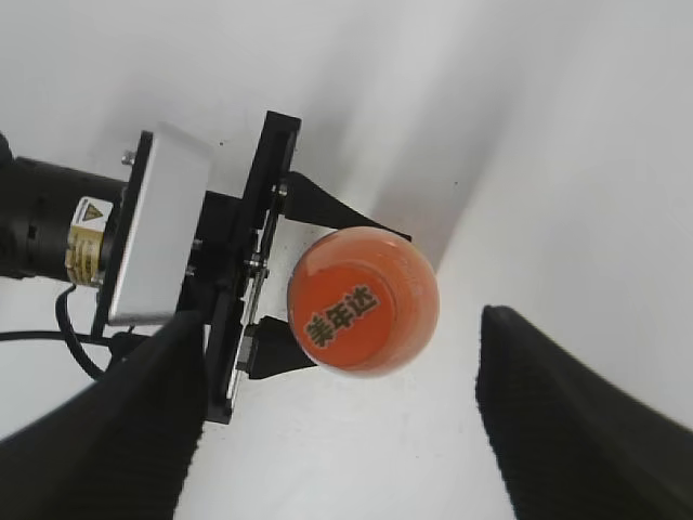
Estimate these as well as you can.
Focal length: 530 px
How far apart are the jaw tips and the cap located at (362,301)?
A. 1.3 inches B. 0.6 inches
A.
